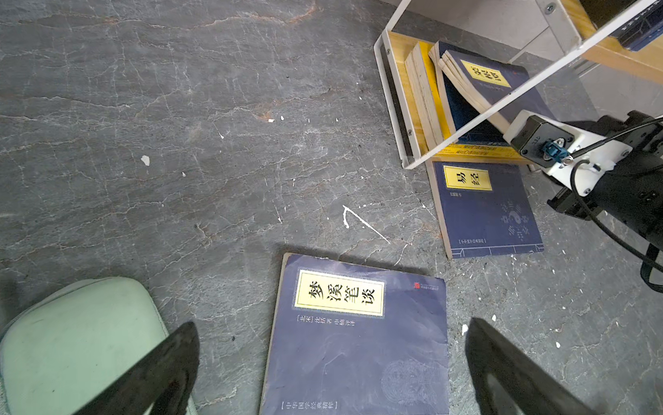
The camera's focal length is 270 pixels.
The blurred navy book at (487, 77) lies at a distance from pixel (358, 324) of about 318 millimetres.
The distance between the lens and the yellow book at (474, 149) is 352 millimetres.
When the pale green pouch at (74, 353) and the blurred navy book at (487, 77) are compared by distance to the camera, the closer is the pale green pouch.
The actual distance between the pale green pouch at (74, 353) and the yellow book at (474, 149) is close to 418 millimetres.
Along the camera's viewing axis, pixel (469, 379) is 311 millimetres out.
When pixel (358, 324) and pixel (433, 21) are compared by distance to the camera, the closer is pixel (358, 324).
